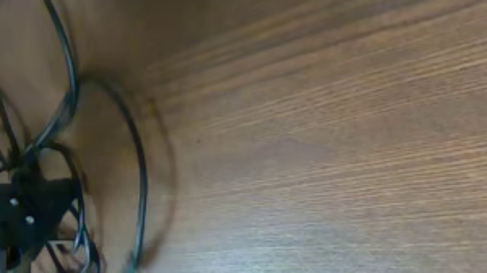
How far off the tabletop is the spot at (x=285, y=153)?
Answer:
~0.0 cm
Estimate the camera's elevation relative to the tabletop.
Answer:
~26.0 cm
